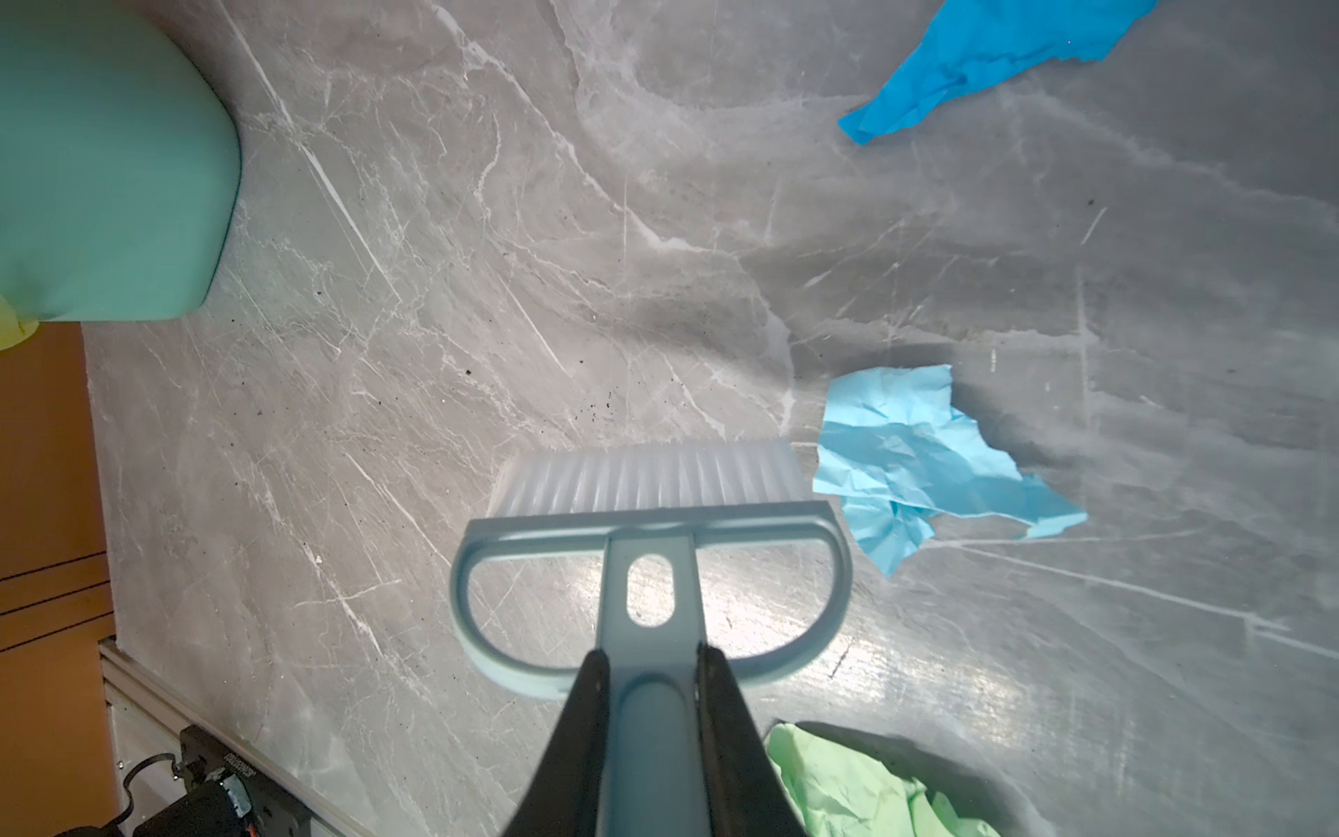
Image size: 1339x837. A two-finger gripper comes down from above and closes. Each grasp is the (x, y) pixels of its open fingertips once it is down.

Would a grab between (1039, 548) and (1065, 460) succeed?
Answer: Yes

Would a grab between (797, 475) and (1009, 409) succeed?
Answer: Yes

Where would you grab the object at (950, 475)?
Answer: [[805, 464], [1091, 481]]

